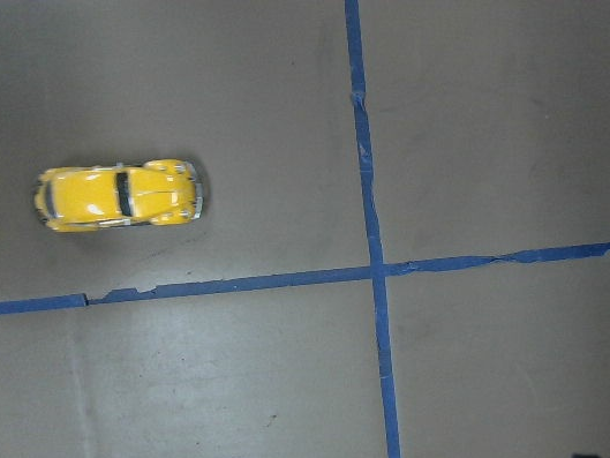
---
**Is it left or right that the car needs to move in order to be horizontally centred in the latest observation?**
right

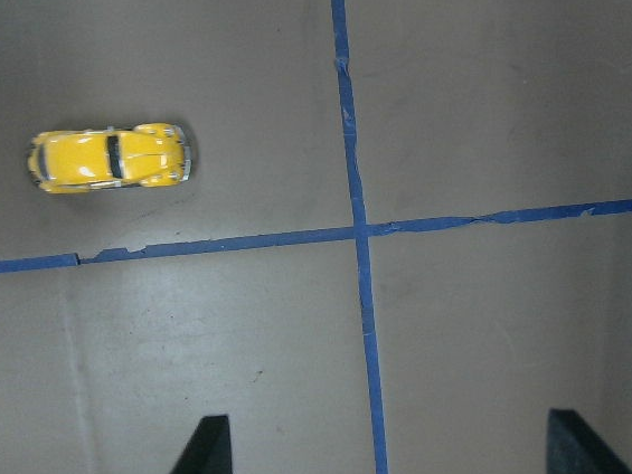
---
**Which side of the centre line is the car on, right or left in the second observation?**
left

